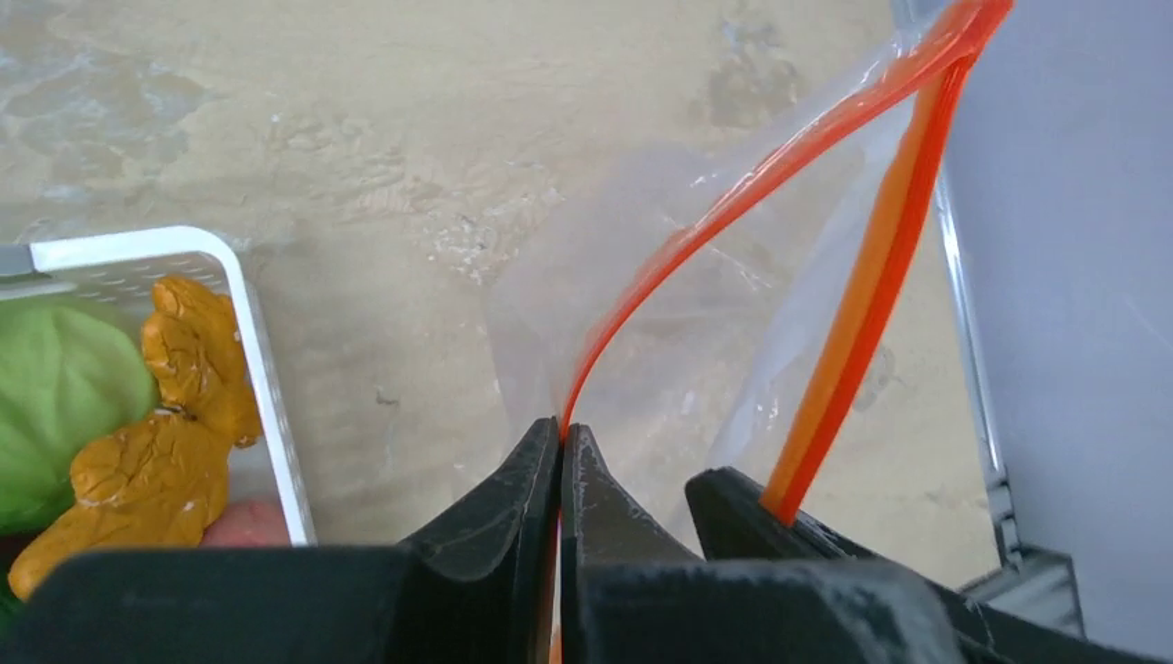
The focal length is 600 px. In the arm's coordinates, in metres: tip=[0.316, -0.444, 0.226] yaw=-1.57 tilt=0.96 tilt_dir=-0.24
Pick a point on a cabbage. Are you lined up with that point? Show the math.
Cabbage: pixel (75, 376)
Spot straight below the gripper: (461, 403)
Offset right in the image ~ -0.152 m
Offset up in the image ~ 0.013 m
Image right, in the arm's axes = (cos(yaw), sin(yaw)) = (cos(-1.57), sin(-1.57)) = (0.001, -1.000)
Image up, in the arm's axes = (-sin(yaw), cos(yaw)) = (1.000, 0.001)
Move = offset right * image right + offset up * image up = -0.152 * (0.001, -1.000) + 0.013 * (1.000, 0.001) = (0.013, 0.152) m
Target = tip + move = (0.316, -0.444) + (0.013, 0.152) = (0.329, -0.292) m
Length of the move = sqrt(0.013**2 + 0.152**2) = 0.153 m
Lined up (within 0.02 m)? 0.153 >= 0.02, so no
